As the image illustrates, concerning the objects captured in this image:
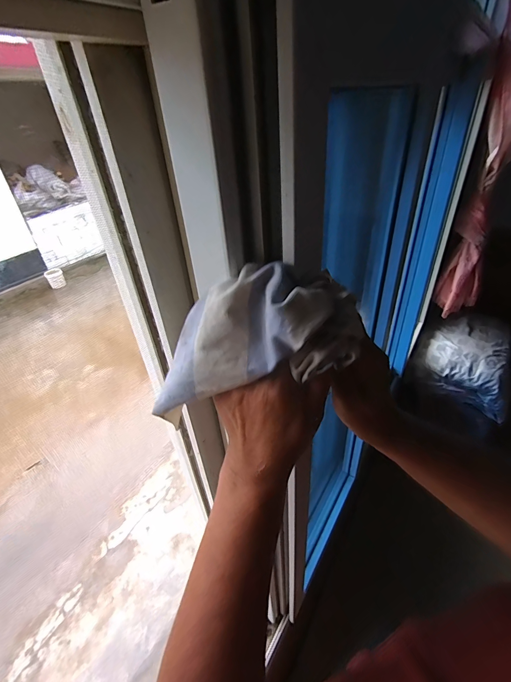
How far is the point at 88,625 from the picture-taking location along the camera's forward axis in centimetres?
156.2

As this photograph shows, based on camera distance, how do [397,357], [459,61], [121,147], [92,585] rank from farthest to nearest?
[92,585]
[397,357]
[459,61]
[121,147]

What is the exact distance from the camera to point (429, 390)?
143.4 centimetres

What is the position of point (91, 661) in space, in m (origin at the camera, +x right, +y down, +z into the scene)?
(-0.740, 1.445, 1.461)

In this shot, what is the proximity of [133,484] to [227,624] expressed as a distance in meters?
2.247

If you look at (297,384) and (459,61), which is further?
(459,61)

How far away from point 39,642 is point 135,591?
17.44 inches

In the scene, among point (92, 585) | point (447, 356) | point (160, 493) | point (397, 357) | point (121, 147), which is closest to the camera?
point (121, 147)

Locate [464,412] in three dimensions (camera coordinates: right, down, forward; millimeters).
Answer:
(931, 318, 1443)

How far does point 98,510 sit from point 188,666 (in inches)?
86.39

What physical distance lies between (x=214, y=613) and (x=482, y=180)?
1.536m

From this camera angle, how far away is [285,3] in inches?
6.46

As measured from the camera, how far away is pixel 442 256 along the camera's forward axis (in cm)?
136.0

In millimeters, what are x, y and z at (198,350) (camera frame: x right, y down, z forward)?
(-43, 7, 244)

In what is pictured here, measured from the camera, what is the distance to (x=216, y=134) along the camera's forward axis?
0.196m

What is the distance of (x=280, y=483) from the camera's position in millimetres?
265

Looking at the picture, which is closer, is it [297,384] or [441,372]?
[297,384]

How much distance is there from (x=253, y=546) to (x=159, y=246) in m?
0.258

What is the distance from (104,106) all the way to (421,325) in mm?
1618

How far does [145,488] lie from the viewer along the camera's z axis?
7.035 ft

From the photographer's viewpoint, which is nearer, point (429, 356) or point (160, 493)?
point (429, 356)

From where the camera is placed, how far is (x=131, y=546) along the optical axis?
190.1cm

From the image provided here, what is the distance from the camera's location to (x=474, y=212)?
4.223 feet
